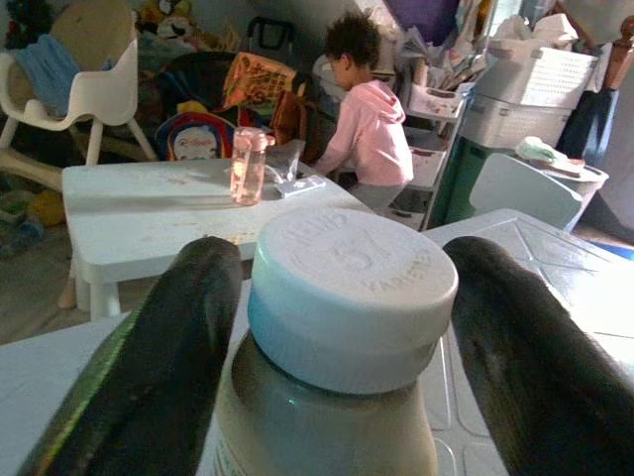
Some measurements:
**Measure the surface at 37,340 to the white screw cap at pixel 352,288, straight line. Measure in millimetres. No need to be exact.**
Approximately 236 mm

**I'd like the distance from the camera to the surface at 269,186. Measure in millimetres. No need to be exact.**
Approximately 1040 mm

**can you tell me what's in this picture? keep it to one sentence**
a gripper holds a capped bottle in a cluttered room, with a child standing by a small table and lots of bags and storage baskets in the background.

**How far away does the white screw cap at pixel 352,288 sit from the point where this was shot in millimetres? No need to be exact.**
Approximately 66 mm

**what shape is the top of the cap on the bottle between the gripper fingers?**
round, like a disc

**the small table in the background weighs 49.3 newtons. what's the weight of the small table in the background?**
49.3 newtons

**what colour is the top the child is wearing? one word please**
pink

